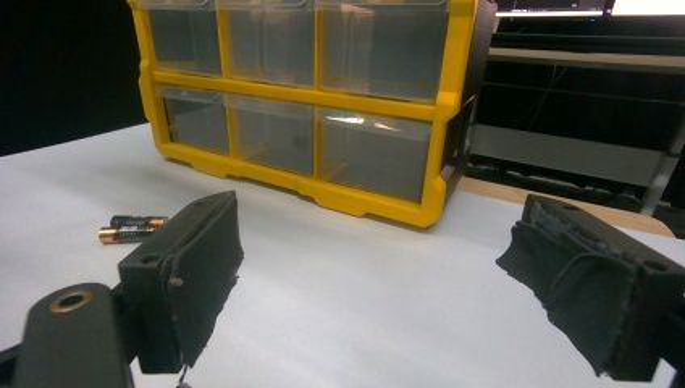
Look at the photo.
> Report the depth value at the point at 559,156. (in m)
Approx. 1.559 m.
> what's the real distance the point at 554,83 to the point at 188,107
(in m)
Approx. 1.556 m.
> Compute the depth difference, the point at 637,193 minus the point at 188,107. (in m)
Approx. 1.168 m.
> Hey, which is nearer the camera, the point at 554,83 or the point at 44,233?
The point at 44,233.
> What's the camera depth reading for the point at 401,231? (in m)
Approx. 0.340 m.
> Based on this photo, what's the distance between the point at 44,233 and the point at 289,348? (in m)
Approx. 0.272 m.
